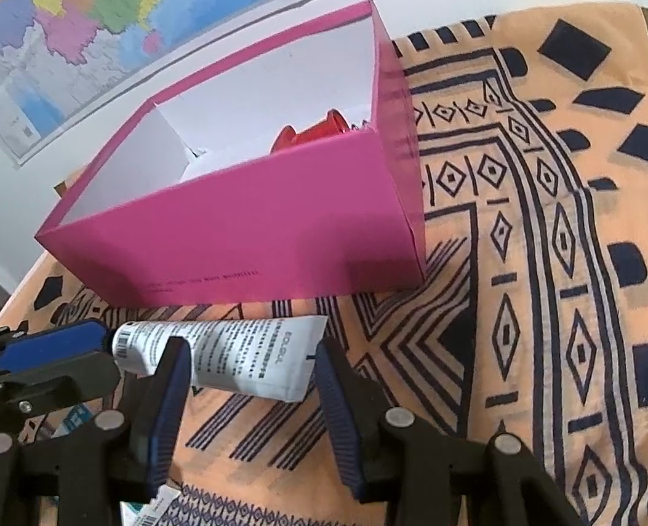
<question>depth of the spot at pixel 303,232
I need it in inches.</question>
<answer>7.6 in</answer>
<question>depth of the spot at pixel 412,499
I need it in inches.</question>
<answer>2.2 in</answer>
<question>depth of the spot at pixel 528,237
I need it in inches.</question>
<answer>7.6 in</answer>
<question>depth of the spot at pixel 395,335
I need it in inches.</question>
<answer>7.7 in</answer>
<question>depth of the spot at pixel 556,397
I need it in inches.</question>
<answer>5.4 in</answer>
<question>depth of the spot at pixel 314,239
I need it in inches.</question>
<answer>7.7 in</answer>
